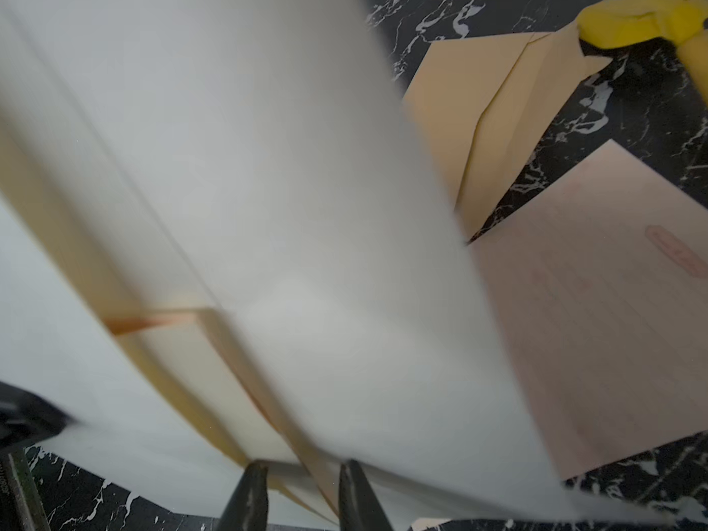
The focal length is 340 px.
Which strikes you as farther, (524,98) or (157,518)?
(524,98)

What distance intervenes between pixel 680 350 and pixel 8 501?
19.61 inches

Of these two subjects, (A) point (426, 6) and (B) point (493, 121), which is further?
(A) point (426, 6)

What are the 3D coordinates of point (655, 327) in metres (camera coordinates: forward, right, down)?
(0.200, 0.153, 0.031)

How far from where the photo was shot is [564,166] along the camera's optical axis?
279mm

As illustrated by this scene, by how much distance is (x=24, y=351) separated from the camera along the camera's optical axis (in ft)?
0.198

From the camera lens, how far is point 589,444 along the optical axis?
19.3cm

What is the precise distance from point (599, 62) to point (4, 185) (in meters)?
0.314

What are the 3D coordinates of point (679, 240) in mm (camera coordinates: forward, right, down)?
(204, 165, -11)

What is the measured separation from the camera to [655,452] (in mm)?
188

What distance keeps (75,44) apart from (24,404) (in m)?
0.077

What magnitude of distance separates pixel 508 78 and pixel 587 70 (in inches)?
3.53

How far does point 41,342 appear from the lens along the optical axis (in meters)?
0.058

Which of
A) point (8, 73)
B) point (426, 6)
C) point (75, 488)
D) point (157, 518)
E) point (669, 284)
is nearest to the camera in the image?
point (8, 73)

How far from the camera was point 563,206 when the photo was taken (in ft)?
0.777

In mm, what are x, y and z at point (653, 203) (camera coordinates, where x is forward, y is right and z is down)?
(214, 161, -31)

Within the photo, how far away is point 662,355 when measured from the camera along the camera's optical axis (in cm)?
19.5

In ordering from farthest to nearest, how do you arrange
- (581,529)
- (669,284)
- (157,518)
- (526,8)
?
(526,8) → (157,518) → (669,284) → (581,529)

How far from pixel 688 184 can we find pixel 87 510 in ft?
1.594

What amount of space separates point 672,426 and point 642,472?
0.026m

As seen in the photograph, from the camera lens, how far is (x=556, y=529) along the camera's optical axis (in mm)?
180

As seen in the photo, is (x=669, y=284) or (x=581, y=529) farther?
(x=669, y=284)

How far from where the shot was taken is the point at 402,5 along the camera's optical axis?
44.4 centimetres
